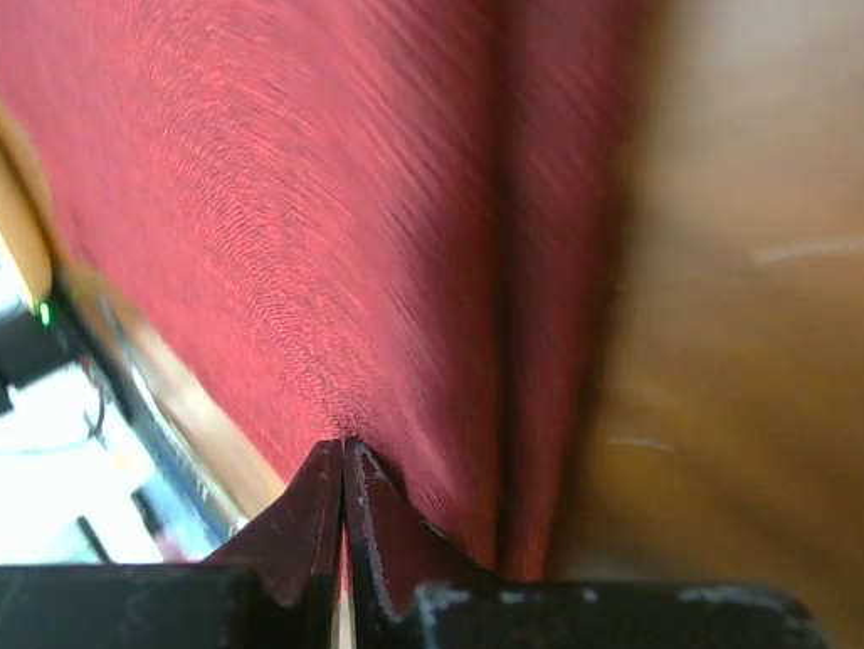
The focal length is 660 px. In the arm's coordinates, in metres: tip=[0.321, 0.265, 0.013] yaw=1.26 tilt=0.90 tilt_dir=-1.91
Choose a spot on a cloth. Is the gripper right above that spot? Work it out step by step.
Cloth: pixel (313, 158)
Spot straight below the gripper: (358, 442)
Error right in the image ≈ -0.008 m
Error up in the image ≈ 0.069 m
Image right, in the arm's axes = (cos(yaw), sin(yaw)) = (cos(1.26), sin(1.26)) = (0.306, 0.952)
Image up, in the arm's axes = (-sin(yaw), cos(yaw)) = (-0.952, 0.306)
Move = error right × image right + error up × image up = -0.008 × (0.306, 0.952) + 0.069 × (-0.952, 0.306) = (-0.068, 0.013) m
Goal = tip + move = (0.321, 0.265) + (-0.068, 0.013) = (0.253, 0.278) m
Distance to move = √((-0.068)² + 0.013²) = 0.069 m
Lined up (within 0.02 m)? 0.069 ≥ 0.02, so no
